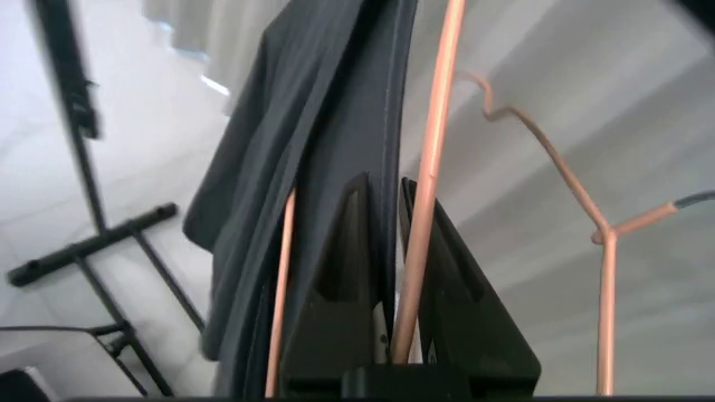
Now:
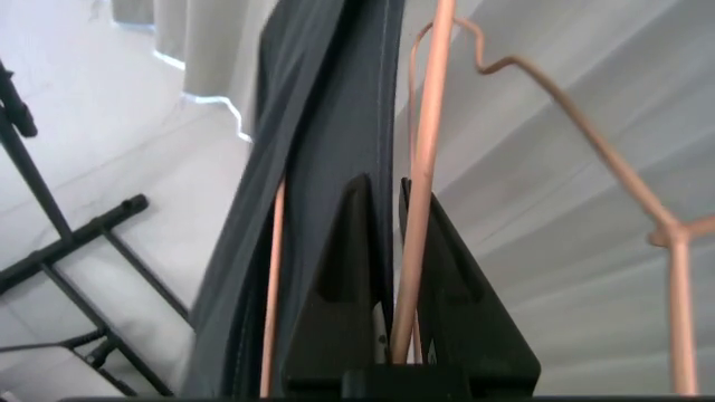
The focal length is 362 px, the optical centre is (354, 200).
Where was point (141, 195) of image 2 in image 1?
[172, 204]
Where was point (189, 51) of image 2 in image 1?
[236, 80]
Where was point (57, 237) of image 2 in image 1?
[93, 232]
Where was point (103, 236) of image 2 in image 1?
[133, 237]
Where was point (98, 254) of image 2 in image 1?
[127, 253]
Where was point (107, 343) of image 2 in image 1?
[123, 338]
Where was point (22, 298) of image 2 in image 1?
[54, 286]
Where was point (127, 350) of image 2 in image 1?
[140, 348]
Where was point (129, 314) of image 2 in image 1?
[145, 314]
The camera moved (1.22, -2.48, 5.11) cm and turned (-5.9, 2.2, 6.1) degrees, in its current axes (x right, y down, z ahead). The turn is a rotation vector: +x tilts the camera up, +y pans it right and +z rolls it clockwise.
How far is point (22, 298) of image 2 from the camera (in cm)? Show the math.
Same point in image 1: (54, 286)
Lens distortion: small
With the camera's turn undone = (54, 286) rotated by (5.9, -2.2, -6.1) degrees = (46, 282)
Disparity in x = 46 - 22 = 24 px
Pixels from centre = 46 - 354 = -308 px
Depth = (focal length * move right - pixels from centre * move ahead) / disparity = (362 * 1.22 - (-308) * 5.11) / 24 = (441.64 - (-1573.88)) / 24 = 2015.52 / 24 = 84.0 cm
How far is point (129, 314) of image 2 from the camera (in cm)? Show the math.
Same point in image 1: (145, 314)
Lens distortion: small
With the camera's turn undone = (145, 314) rotated by (5.9, -2.2, -6.1) degrees = (144, 298)
Disparity in y = 298 - 314 = -16 px
Pixels from centre = 298 - 200 = 98 px
Depth = (focal length * move down - pixels from centre * move ahead) / disparity = (362 * (-2.48) - 98 * 5.11) / (-16) = (-897.76 - 500.78) / (-16) = -1398.54 / (-16) = 87.4 cm
